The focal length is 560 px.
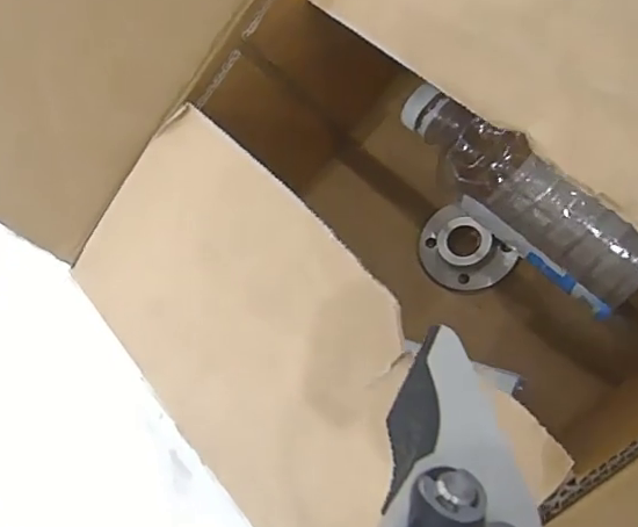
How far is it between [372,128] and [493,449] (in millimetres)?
338

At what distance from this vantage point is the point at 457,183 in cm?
35.1

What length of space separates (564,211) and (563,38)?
10.4 cm

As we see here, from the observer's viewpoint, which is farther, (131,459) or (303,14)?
(131,459)

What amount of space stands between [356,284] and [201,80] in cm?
13.8

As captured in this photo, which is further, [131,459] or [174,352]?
[131,459]

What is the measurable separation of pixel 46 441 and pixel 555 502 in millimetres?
456

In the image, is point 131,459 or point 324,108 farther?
point 131,459

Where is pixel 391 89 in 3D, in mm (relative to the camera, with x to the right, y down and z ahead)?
(47, -117, 413)

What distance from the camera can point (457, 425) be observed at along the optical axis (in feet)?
0.34

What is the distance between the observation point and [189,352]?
27.2cm

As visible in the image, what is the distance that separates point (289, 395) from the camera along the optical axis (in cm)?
24.9

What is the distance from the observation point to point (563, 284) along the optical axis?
32.9cm

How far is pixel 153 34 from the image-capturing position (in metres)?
0.27

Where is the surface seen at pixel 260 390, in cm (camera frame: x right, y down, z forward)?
(-2.5, 5.7, 25.4)

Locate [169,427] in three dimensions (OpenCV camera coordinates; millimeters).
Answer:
(-121, 139, 452)

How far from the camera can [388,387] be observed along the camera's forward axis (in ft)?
0.77

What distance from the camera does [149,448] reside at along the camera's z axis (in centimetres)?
45.6

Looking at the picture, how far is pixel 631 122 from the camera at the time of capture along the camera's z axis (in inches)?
9.27

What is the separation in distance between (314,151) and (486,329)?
158mm

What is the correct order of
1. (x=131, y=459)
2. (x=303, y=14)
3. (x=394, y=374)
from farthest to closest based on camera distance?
(x=131, y=459)
(x=303, y=14)
(x=394, y=374)

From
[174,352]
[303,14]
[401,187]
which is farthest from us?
[401,187]

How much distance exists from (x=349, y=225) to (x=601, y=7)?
202 mm
